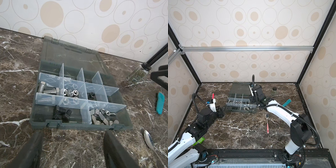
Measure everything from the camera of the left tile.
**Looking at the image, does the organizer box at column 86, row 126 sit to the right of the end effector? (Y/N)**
Y

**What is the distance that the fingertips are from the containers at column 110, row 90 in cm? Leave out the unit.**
33.8

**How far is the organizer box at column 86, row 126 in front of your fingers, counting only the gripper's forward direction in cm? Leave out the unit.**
12.9

